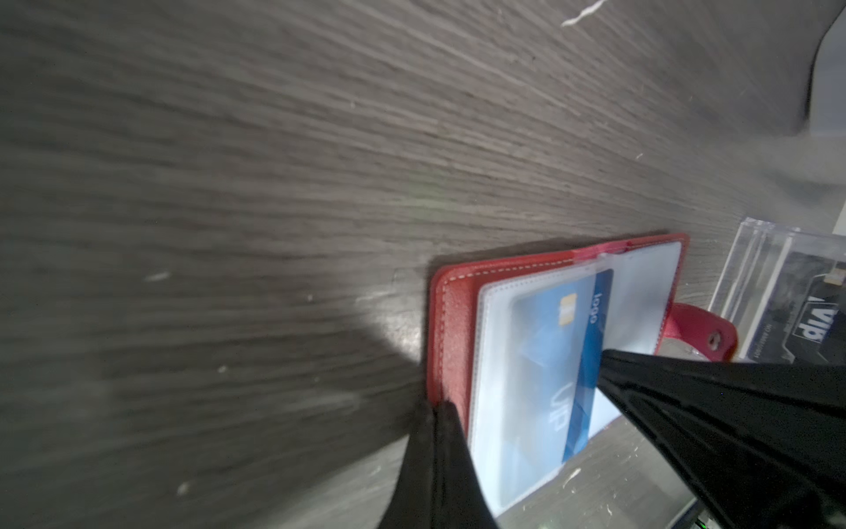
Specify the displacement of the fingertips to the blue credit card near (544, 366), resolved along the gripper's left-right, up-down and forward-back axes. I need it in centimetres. 4.3 centimetres to the right; 0.7 centimetres up; 1.7 centimetres forward
